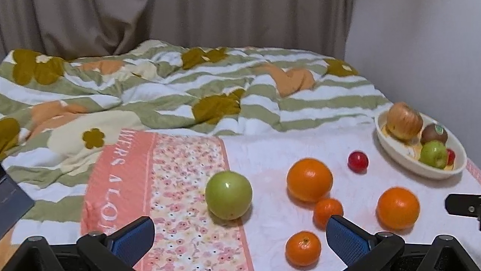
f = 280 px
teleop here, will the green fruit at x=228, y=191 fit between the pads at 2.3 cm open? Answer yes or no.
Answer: no
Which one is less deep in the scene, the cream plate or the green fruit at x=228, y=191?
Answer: Comparing the cream plate with the green fruit at x=228, y=191, the nearer to the camera is the green fruit.
